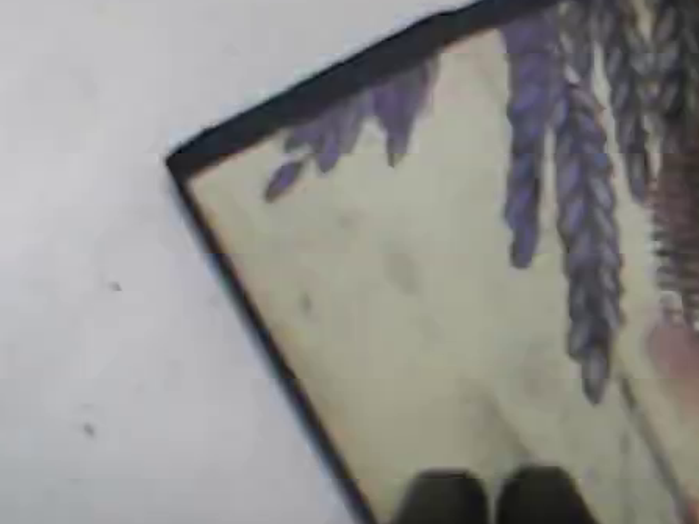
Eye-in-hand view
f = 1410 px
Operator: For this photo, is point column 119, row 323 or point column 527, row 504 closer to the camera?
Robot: Point column 527, row 504
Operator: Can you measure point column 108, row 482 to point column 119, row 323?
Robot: ~1.4 cm
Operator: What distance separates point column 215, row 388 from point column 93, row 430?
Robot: ~1.1 cm
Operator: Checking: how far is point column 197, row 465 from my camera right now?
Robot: ~13.0 cm
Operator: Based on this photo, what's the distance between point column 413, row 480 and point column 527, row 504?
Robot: ~1.1 cm
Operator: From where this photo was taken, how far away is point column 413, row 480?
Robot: ~11.5 cm
